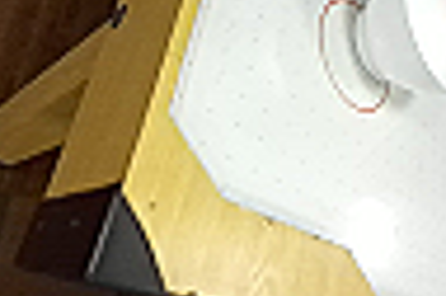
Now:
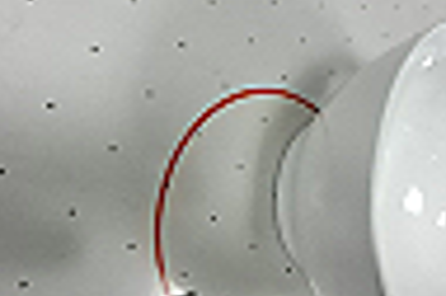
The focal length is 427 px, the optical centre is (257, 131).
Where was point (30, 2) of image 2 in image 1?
out of view
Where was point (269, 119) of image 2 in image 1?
[344, 11]
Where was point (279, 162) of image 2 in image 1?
[351, 29]
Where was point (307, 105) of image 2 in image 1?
[355, 4]
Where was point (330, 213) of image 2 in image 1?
[390, 26]
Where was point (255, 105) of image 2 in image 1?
[338, 5]
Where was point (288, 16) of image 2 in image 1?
out of view
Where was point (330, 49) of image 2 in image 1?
out of view
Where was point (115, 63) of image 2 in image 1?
out of view
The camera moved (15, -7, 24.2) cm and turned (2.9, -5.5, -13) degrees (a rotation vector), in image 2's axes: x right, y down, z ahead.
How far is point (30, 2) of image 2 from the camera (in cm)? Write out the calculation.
In image 1: out of view, so can't triangulate
Estimated depth ≈ 13.7 cm
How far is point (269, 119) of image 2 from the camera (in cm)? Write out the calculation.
In image 1: (344, 11)
Lens distortion: small
Without the rotation = (344, 11) rotated by (-2.9, 5.5, 13) degrees = (409, 58)
Shift in x = 409 - 269 = 140 px
Pixels from centre = 409 - 257 = 152 px
Depth = (focal length * move right - pixels from centre * move ahead) / shift = (427 * 15 - 152 * 24.2) / 140 = (6405 - 3678.4) / 140 = 2726.6 / 140 = 19.5 cm
